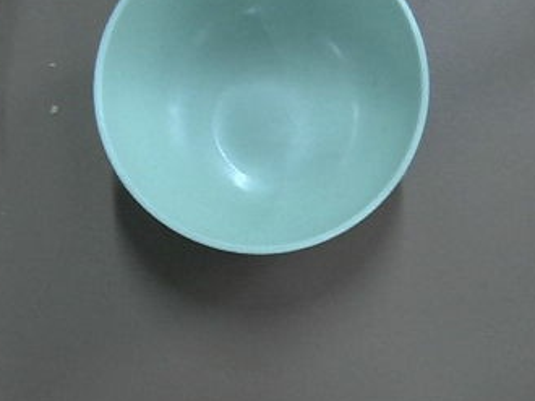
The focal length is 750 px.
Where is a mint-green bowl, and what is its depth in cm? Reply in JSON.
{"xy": [260, 88], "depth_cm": 35.0}
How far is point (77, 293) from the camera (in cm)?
35.8
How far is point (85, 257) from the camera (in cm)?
35.8
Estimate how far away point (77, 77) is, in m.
0.362
